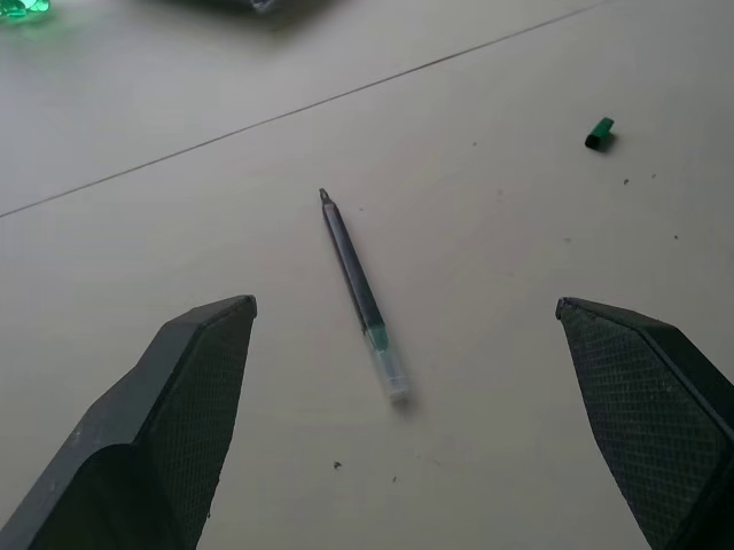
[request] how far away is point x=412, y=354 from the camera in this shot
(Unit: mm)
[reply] 210
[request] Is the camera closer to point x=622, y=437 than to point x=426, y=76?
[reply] Yes
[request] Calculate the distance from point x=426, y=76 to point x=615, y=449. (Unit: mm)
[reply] 316
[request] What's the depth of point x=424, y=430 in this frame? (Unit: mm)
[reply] 192
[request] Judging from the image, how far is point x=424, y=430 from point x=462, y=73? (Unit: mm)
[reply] 269
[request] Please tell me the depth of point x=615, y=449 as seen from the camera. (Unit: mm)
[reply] 82
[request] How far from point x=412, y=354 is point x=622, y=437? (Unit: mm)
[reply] 133
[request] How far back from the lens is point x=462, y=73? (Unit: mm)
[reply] 340
